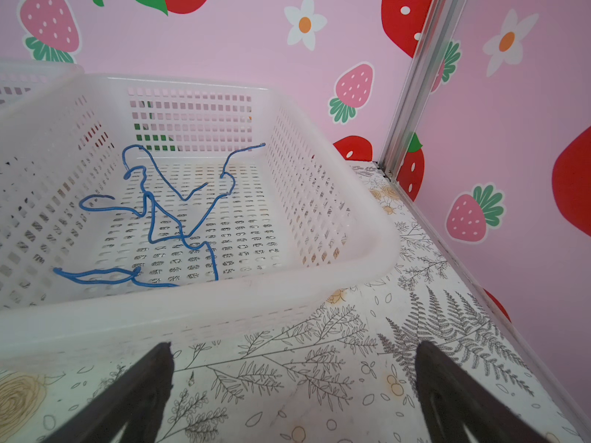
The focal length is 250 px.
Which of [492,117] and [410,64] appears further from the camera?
[410,64]

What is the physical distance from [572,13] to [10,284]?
19.58 inches

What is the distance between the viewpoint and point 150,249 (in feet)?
0.801

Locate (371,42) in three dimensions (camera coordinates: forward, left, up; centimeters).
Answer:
(38.8, -12.0, 26.7)

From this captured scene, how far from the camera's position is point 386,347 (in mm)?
207

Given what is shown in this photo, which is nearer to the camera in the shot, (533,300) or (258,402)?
(258,402)

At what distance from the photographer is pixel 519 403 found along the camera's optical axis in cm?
19.0

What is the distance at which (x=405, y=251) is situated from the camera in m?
0.297

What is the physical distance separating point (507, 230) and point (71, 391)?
418 mm

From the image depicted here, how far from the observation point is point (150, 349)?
0.171 meters

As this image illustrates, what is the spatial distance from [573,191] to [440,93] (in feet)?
0.739

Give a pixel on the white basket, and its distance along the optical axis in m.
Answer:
[366,230], 0.150 m

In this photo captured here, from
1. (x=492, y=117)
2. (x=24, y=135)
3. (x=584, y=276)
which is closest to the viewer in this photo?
(x=24, y=135)

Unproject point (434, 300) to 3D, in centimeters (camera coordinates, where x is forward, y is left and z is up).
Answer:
(24.9, -13.8, -7.3)

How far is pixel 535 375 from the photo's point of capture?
20.8cm

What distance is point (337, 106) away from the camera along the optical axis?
439 mm

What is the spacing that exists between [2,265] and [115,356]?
0.091m

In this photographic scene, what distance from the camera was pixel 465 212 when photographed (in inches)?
13.58
